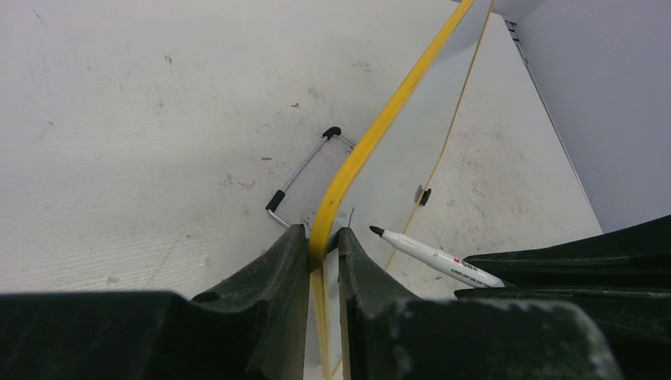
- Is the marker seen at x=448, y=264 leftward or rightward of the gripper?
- Right, judging by the image.
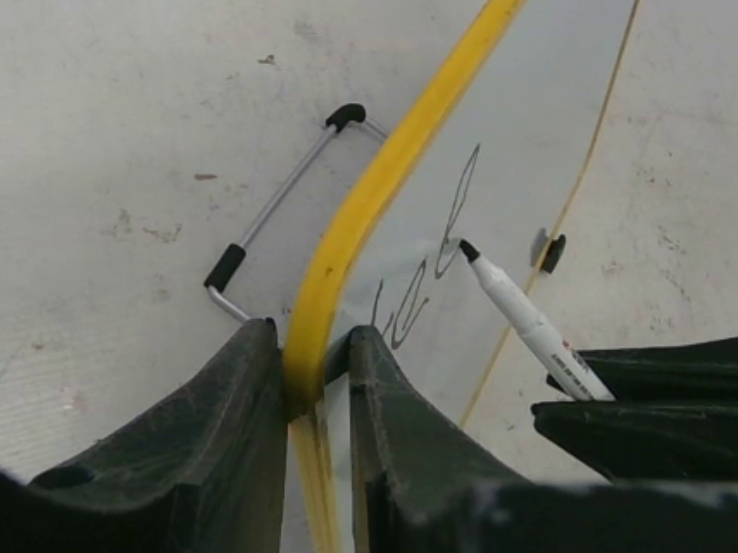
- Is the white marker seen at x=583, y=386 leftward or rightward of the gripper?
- Right, judging by the image.
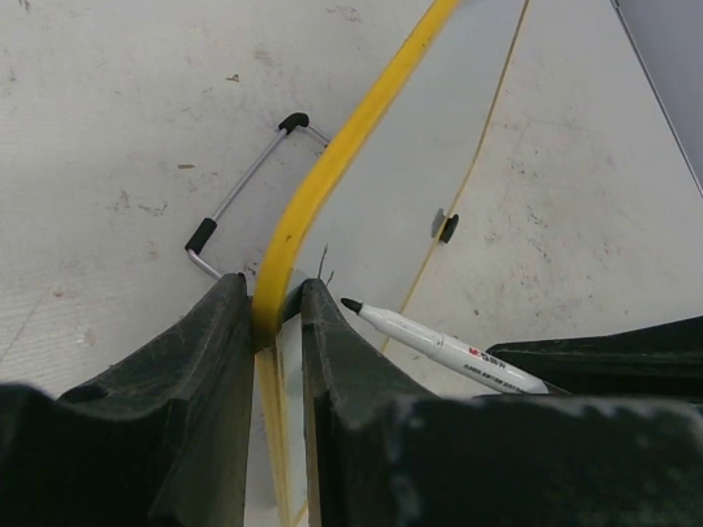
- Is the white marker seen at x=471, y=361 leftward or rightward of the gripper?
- Right, judging by the image.
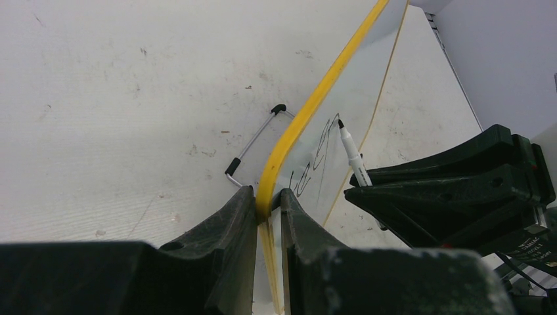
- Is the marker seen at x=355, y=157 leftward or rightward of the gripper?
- Right, judging by the image.
